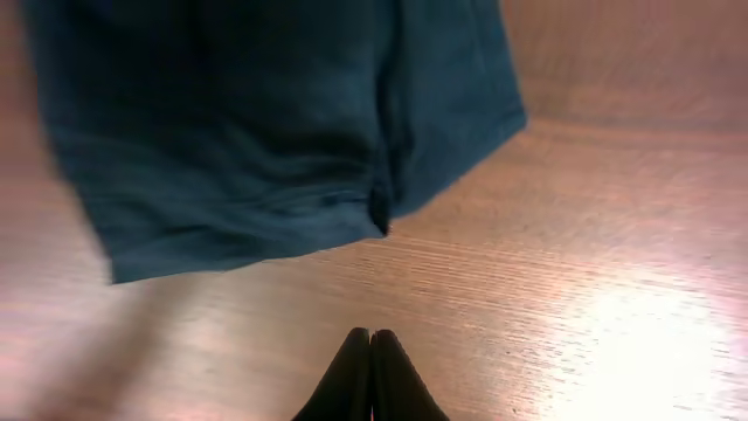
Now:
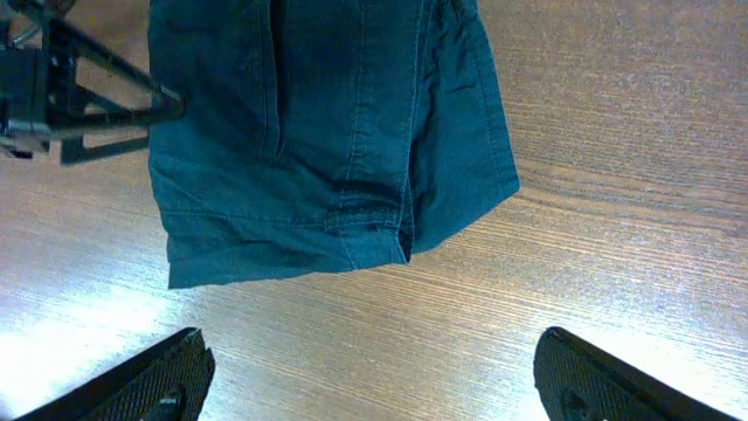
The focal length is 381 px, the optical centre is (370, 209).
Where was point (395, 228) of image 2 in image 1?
[360, 200]
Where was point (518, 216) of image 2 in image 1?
[526, 159]
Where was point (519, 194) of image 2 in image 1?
[527, 130]
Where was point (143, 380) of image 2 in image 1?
on the gripper
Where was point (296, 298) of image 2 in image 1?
[263, 278]
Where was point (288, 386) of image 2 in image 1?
[269, 372]
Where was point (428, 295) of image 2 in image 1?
[417, 263]
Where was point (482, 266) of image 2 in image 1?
[481, 224]
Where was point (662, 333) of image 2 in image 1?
[706, 289]
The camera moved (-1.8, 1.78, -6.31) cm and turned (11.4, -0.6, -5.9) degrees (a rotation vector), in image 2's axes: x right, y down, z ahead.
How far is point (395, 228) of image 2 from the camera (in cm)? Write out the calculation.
Same point in image 1: (360, 200)
Lens distortion: small
With the camera's turn undone = (360, 200) rotated by (-11.4, 0.6, 5.9) degrees = (361, 276)
Parallax in y = 276 - 228 = 48 px
Pixels from centre = 276 - 209 = 67 px
Depth = (focal length * move down - pixels from centre * move ahead) / parallax = (381 * 1.78 - 67 * (-6.31)) / 48 = (678.18 - (-422.77)) / 48 = 1100.95 / 48 = 22.9 cm
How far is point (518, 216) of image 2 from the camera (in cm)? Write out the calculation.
Same point in image 1: (526, 159)
Lens distortion: small
With the camera's turn undone = (526, 159) rotated by (-11.4, 0.6, 5.9) degrees = (531, 251)
Parallax in y = 251 - 216 = 35 px
Pixels from centre = 251 - 209 = 42 px
Depth = (focal length * move down - pixels from centre * move ahead) / parallax = (381 * 1.78 - 42 * (-6.31)) / 35 = (678.18 - (-265.02)) / 35 = 943.2 / 35 = 26.9 cm
